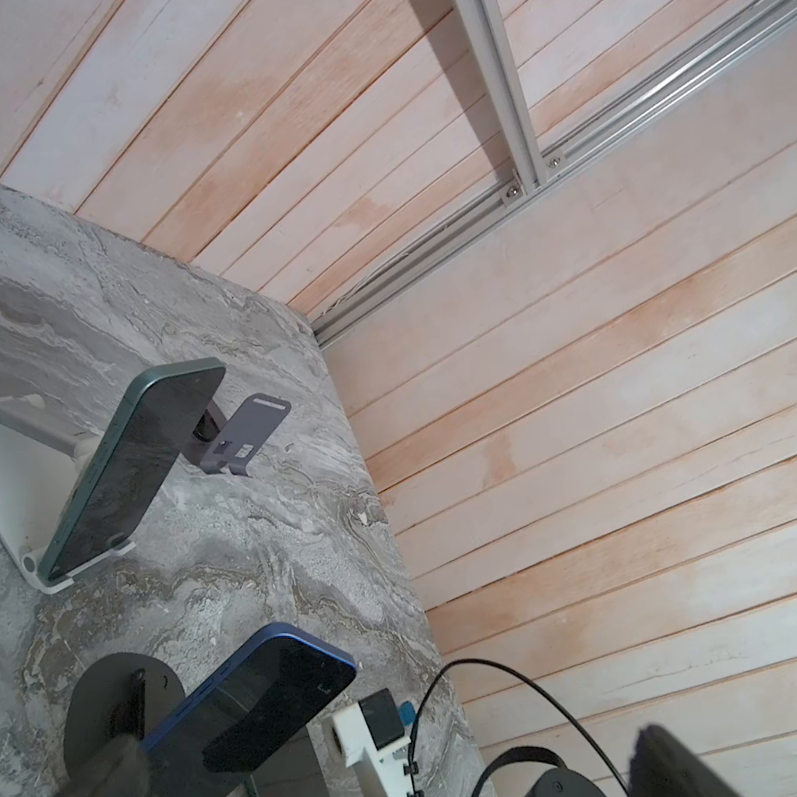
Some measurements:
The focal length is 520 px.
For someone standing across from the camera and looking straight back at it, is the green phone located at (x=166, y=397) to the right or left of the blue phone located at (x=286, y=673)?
right
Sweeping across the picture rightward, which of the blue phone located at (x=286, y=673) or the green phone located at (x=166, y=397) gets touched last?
the blue phone
